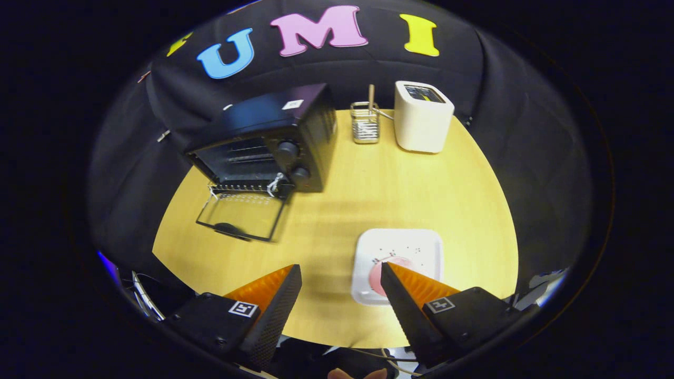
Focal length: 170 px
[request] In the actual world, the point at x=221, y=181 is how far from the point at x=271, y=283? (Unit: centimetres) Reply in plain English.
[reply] Straight-line distance, the point at x=221, y=181 to the point at x=271, y=283: 43.9 cm.
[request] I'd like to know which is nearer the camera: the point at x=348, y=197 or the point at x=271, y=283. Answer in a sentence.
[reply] Between the point at x=348, y=197 and the point at x=271, y=283, the one closer to the camera is the point at x=271, y=283.
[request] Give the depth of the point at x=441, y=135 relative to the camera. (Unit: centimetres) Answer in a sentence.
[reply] The estimated depth of the point at x=441, y=135 from the camera is 32.9 cm.
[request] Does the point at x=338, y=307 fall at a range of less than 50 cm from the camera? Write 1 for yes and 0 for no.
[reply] 1
